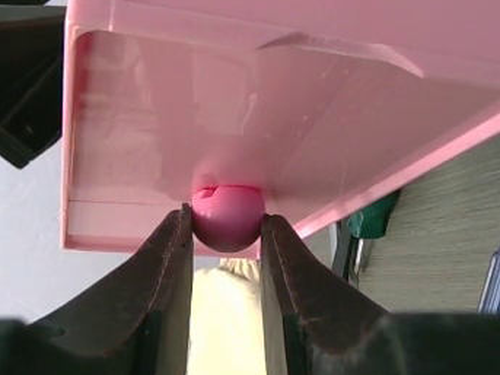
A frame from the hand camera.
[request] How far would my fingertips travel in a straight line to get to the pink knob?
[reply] 1.3 cm
